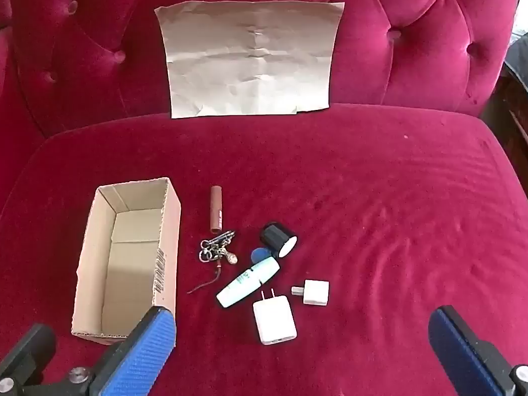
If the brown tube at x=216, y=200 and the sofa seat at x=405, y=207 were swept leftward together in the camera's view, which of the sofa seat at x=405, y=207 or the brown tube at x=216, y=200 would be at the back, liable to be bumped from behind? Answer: The sofa seat
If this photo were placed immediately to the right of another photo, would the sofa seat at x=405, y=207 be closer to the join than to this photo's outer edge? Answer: No
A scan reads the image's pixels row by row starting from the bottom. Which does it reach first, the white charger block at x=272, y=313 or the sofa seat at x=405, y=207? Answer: The white charger block
